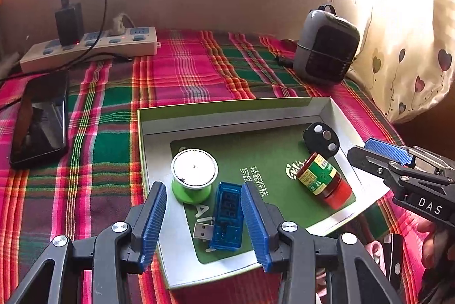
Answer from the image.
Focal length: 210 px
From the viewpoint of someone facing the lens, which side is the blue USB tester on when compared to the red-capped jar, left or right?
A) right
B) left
A
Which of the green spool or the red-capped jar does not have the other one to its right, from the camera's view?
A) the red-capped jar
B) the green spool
A
